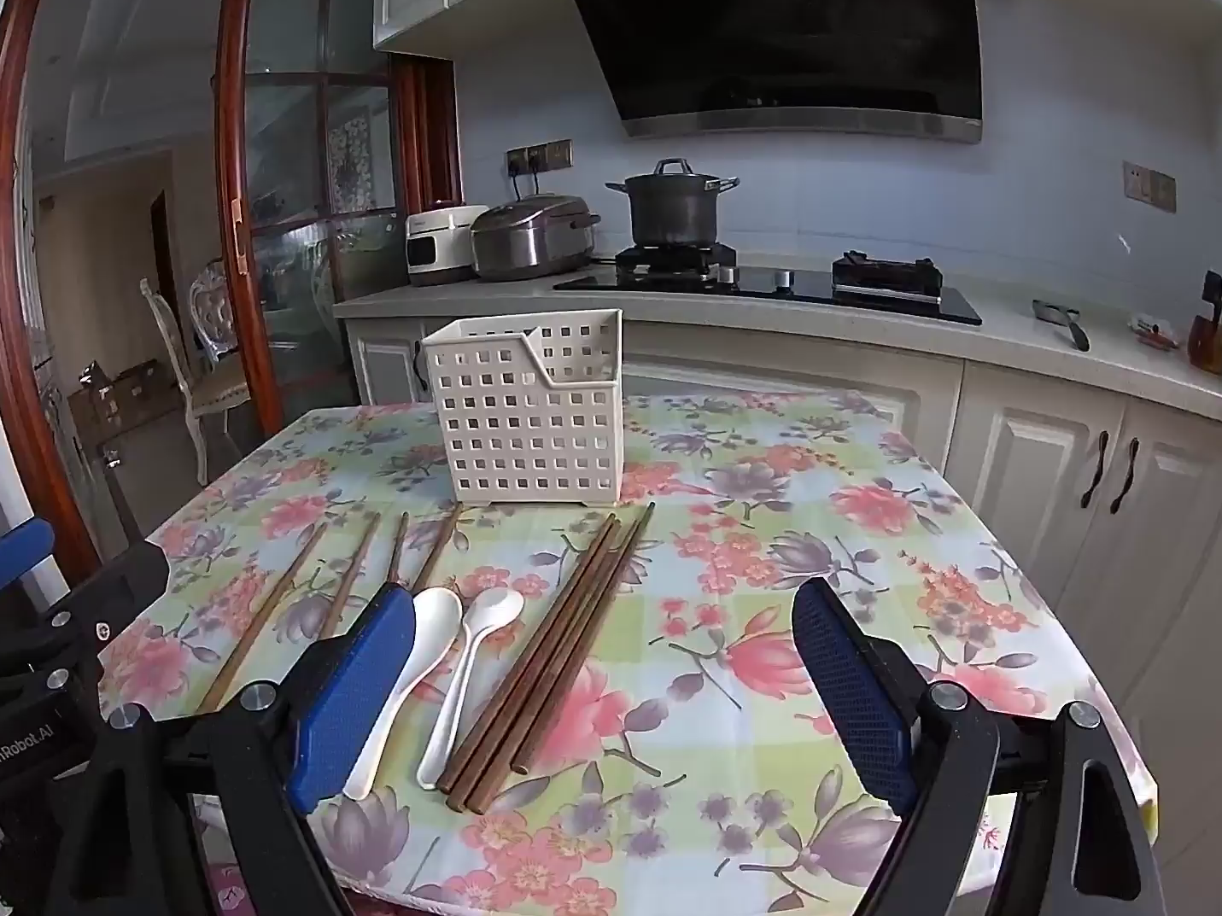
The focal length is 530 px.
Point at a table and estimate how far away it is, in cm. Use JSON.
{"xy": [856, 501], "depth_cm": 41.6}
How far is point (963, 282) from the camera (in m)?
1.021
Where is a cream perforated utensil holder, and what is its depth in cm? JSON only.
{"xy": [529, 411], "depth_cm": 40.1}
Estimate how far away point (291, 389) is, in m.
1.451
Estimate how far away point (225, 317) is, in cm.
278.6
